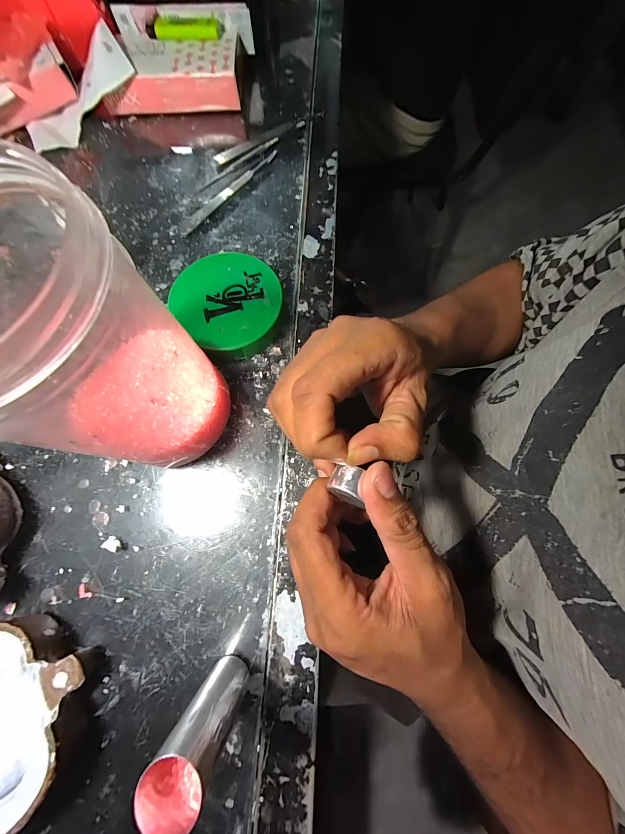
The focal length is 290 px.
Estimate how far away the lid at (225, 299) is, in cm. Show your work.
Opposite edges: (167, 305), (282, 305)
Physical size ≈ 9.9 cm
Size in the image = 282 - 167 = 115 px
Distance from the camera = focal length * physical size / size in the image = 290 * 9.9 / 115 = 25.0 cm
